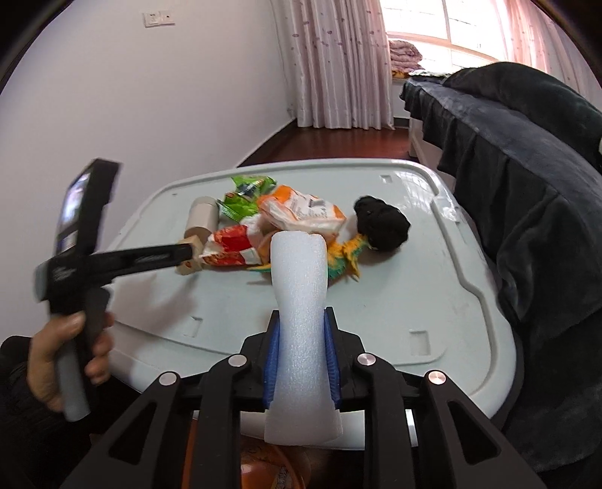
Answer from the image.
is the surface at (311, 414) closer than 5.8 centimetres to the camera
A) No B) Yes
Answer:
A) No
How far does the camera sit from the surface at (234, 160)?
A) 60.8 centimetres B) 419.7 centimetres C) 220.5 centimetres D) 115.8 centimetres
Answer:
D) 115.8 centimetres
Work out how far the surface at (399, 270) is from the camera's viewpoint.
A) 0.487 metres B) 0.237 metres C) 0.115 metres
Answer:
B) 0.237 metres
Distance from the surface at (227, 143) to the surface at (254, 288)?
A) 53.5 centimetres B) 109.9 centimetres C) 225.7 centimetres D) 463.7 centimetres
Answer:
B) 109.9 centimetres
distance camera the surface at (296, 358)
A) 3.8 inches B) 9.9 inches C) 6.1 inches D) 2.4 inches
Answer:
A) 3.8 inches
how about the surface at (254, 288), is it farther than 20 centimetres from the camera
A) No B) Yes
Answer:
B) Yes
